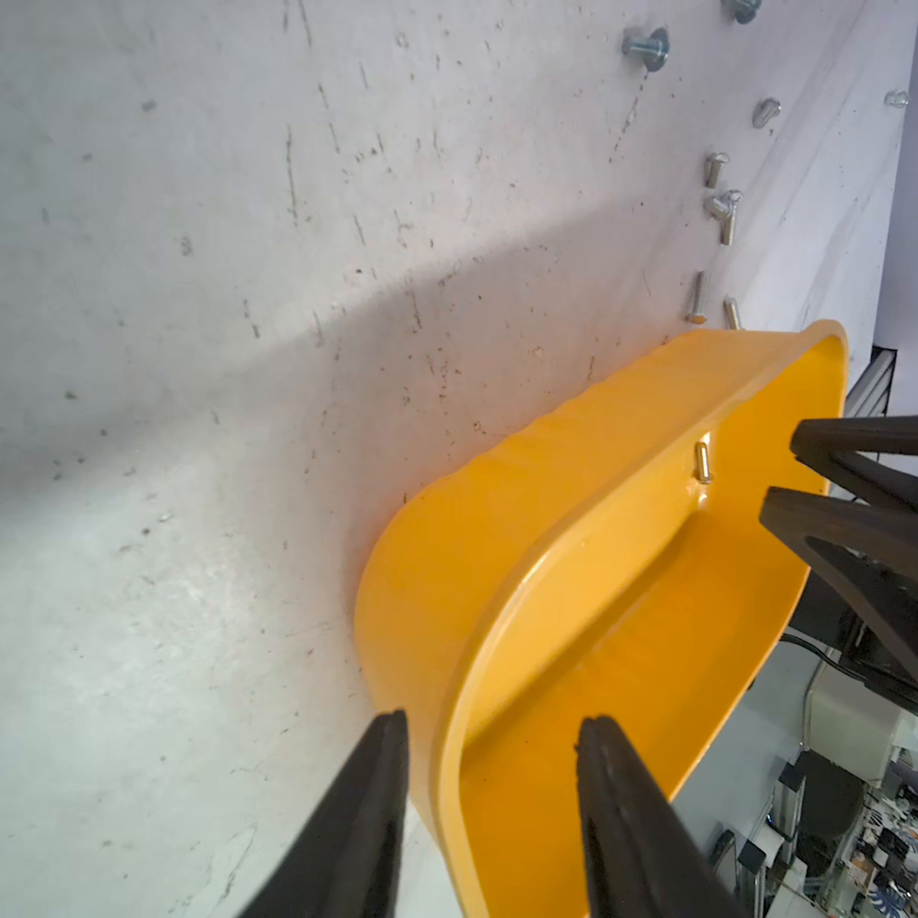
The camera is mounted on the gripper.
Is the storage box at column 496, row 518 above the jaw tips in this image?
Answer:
yep
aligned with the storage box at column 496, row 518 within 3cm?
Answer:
yep
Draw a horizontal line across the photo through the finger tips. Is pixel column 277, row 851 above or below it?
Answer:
below
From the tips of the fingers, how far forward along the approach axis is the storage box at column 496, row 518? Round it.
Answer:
5cm
